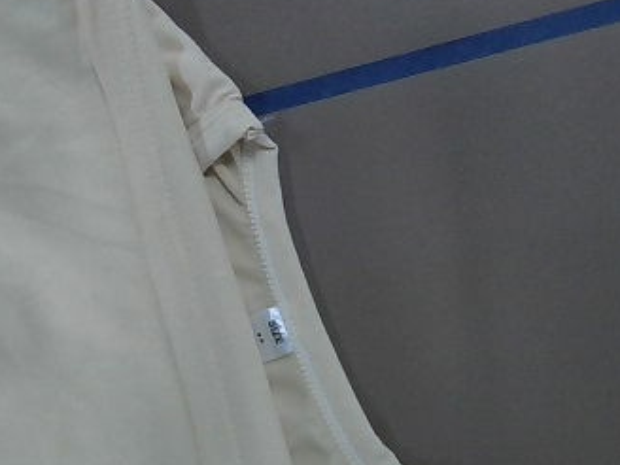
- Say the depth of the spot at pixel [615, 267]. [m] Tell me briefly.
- 0.349 metres from the camera.
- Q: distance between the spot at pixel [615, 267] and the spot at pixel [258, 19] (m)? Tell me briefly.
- Around 0.178 metres.
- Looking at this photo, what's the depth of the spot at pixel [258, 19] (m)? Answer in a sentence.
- It's roughly 0.370 metres from the lens.
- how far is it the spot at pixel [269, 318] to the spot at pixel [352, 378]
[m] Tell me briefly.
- Looks like 0.042 metres.
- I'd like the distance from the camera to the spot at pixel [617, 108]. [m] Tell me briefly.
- Close to 0.349 metres.
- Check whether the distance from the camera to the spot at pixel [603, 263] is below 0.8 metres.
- Yes.
